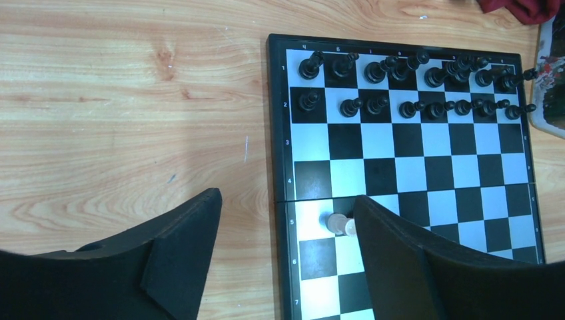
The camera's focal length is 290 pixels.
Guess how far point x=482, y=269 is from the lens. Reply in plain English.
As far as I can tell, point x=482, y=269 is 5.0 centimeters from the camera.

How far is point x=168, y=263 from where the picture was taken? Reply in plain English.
In this image, the depth of point x=168, y=263 is roughly 8.5 centimeters.

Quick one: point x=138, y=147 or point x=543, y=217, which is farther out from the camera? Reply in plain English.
As for point x=543, y=217 and point x=138, y=147, the farther away is point x=543, y=217.

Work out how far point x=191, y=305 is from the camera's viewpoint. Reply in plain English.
From where the picture was taken, point x=191, y=305 is about 10.6 centimeters away.

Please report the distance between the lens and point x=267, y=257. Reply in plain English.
The estimated depth of point x=267, y=257 from the camera is 24.0 centimeters.

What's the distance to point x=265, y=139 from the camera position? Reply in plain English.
The picture puts point x=265, y=139 at a depth of 24.9 centimeters.

